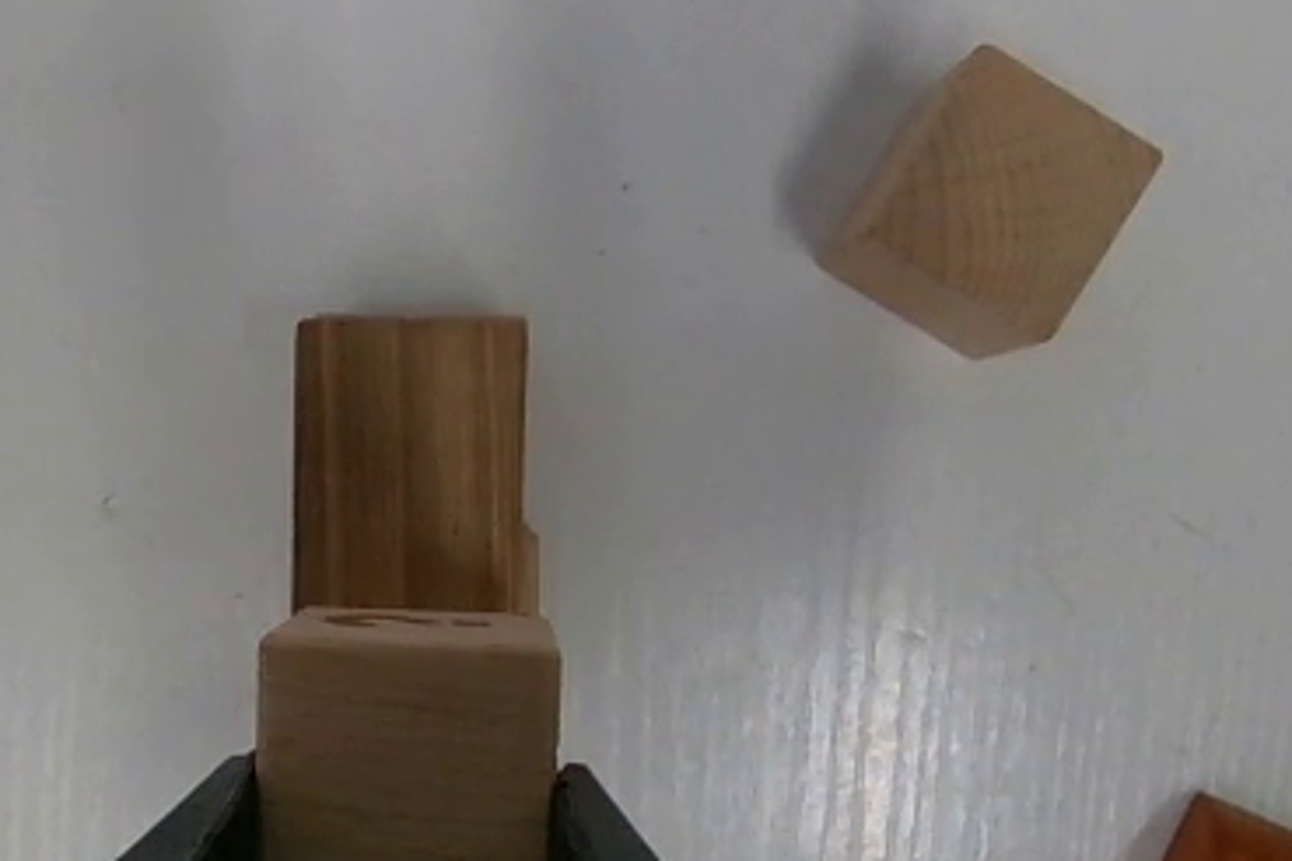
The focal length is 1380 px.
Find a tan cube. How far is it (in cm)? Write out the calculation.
Pixel: (407, 726)
Endpoints: (256, 767), (553, 775)
Size in the image = sqrt((553 - 256)^2 + (775 - 767)^2) = 297 px
Physical size: about 2.9 cm
Depth = focal length * physical size / size in the image = 1380 * 2.9 / 297 = 13.5 cm
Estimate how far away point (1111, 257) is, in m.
0.214
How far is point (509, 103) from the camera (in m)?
0.213
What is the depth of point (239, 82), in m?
0.214
